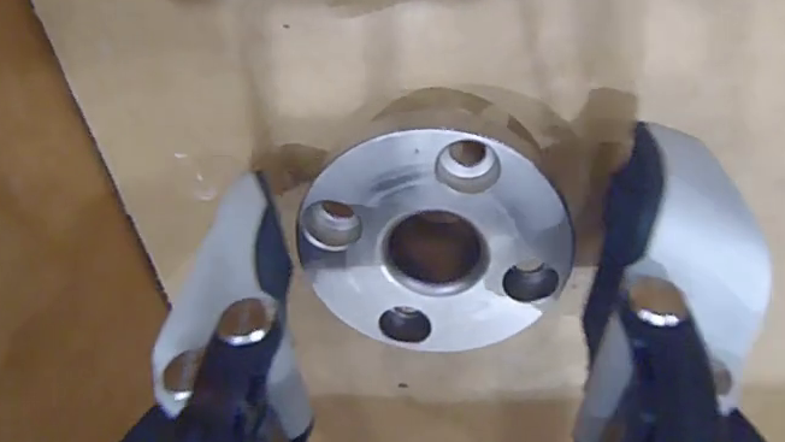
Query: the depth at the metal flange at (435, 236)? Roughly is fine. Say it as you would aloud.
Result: One hundred twenty millimetres
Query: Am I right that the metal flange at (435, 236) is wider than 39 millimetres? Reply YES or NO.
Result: YES
